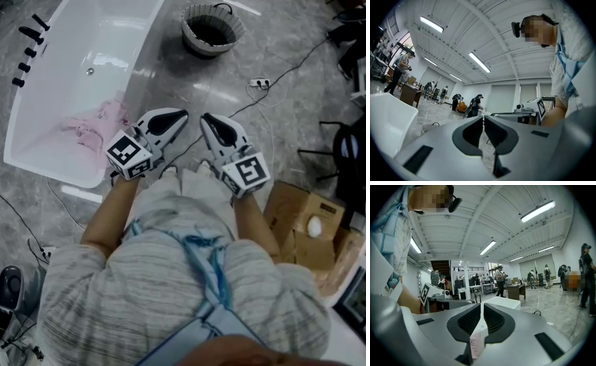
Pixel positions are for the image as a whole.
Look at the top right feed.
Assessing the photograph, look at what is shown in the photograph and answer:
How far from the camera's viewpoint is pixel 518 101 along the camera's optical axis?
2213mm

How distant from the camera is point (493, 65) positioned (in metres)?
2.418

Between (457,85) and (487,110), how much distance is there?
4259 mm

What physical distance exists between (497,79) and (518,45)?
219.9cm

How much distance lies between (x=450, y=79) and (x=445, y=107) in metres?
3.031

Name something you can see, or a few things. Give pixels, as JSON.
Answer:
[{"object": "tub", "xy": [389, 117]}]

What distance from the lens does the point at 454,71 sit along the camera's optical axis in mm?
3879

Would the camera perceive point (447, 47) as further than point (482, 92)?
No

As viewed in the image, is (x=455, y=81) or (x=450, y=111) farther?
(x=455, y=81)

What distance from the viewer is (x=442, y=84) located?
15.629 ft

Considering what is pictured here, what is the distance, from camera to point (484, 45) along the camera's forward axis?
1553 millimetres

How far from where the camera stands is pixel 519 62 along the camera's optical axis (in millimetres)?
1732

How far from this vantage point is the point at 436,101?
370.1 cm

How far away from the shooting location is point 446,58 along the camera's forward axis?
2734 mm

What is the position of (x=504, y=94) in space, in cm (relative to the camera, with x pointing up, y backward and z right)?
(-23.8, -293.4, 123.2)

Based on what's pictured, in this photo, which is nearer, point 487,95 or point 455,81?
point 487,95

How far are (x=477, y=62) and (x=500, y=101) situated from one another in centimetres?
232.9

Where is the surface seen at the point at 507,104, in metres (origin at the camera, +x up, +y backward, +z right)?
(-0.773, -2.598, 1.270)
